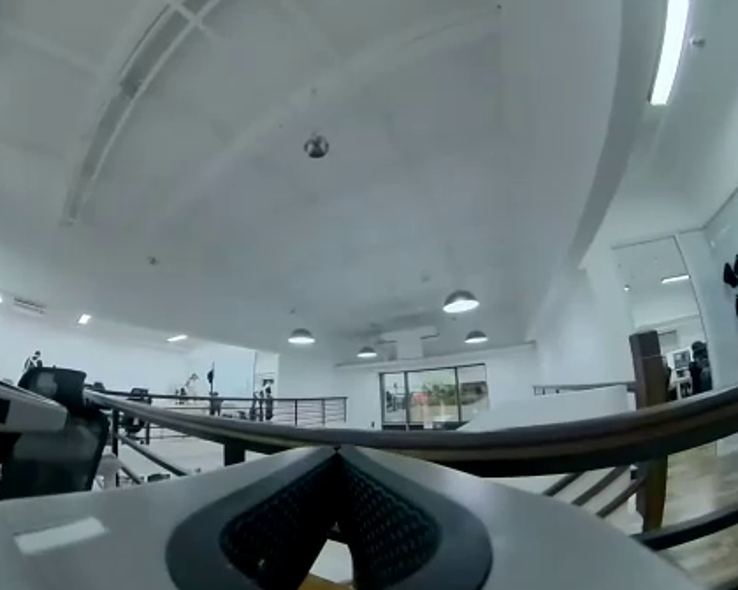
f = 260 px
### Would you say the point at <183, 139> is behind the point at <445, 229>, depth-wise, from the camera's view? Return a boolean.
False

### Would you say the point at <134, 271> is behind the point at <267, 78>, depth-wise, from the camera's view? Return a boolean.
True

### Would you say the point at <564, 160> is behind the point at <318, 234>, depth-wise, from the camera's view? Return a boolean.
False

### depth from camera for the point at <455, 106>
7.3 ft

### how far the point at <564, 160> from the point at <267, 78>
7.9 ft

